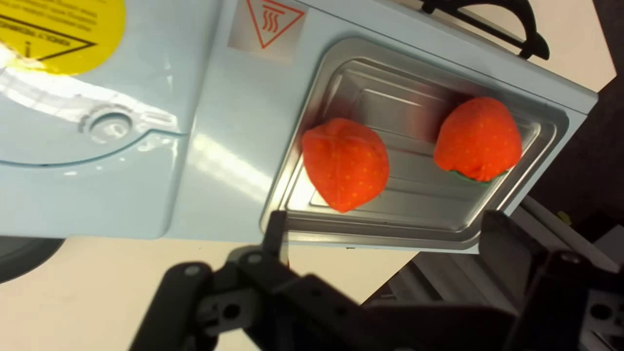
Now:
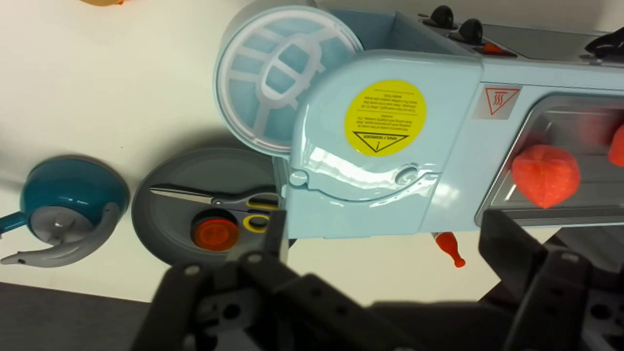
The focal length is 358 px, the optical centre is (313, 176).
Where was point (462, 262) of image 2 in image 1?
hidden
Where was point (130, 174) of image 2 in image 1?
out of view
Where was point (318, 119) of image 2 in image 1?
out of view
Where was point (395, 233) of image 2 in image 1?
[119, 233]
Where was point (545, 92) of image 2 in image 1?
[343, 30]
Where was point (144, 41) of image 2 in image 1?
out of view
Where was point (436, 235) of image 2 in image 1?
hidden
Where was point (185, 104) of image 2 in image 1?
out of view
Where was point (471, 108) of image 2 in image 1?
[222, 23]
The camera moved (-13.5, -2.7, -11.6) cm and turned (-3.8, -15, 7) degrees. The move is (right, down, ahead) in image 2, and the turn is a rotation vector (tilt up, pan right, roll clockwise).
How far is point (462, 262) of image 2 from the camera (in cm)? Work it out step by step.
Match in image 1: hidden, so can't triangulate
Depth ~ 58.7 cm
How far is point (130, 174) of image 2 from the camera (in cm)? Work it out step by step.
Match in image 1: out of view, so can't triangulate
Depth ~ 50.7 cm
